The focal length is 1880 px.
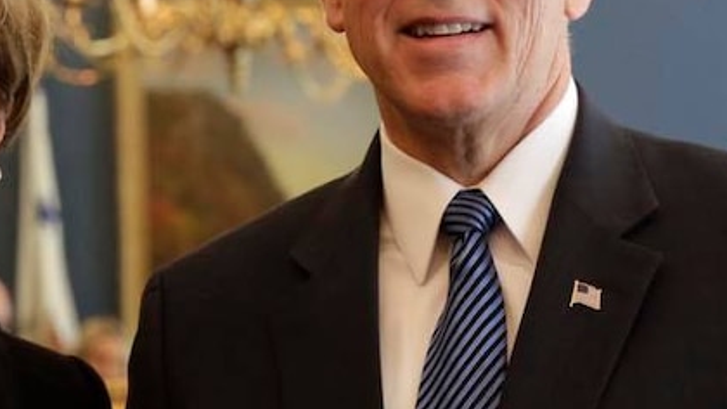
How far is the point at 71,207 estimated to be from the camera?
3.19 meters

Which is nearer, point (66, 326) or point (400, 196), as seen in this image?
point (400, 196)

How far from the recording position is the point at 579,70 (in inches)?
111

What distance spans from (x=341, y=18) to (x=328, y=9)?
56mm

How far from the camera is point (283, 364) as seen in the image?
2036mm

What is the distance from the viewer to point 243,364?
2.07 meters

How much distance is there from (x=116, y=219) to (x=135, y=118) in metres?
0.18

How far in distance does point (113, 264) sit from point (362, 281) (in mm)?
1200

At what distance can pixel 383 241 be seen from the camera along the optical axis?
6.90 feet

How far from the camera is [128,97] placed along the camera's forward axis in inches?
129

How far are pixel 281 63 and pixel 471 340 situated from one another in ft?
4.59

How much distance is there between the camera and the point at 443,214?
202 centimetres

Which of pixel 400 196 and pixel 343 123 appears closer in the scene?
pixel 400 196

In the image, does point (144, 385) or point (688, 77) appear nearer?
point (144, 385)

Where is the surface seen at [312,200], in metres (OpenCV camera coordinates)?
(-0.06, -0.01, 2.21)

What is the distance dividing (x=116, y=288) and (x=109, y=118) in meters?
0.32

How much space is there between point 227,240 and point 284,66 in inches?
43.4

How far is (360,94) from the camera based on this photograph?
3136 millimetres

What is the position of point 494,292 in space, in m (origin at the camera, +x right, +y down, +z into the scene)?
(0.14, 0.09, 1.98)

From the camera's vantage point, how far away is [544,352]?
191 cm

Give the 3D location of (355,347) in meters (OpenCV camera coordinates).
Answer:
(-0.01, 0.15, 2.00)
